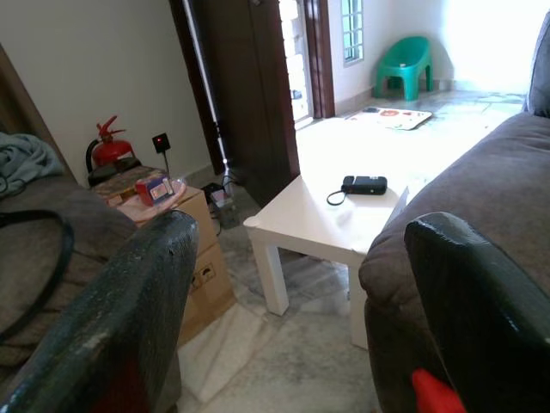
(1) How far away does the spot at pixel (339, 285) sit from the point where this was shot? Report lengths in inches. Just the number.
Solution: 46.1
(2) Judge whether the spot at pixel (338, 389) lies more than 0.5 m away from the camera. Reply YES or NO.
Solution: YES.
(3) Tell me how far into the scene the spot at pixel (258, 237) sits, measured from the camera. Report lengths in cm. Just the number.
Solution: 93.9
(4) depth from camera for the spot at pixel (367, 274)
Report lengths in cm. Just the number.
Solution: 44.7
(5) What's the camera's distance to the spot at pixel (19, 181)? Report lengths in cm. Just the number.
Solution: 81.3
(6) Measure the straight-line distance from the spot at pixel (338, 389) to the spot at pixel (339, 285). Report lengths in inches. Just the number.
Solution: 14.1
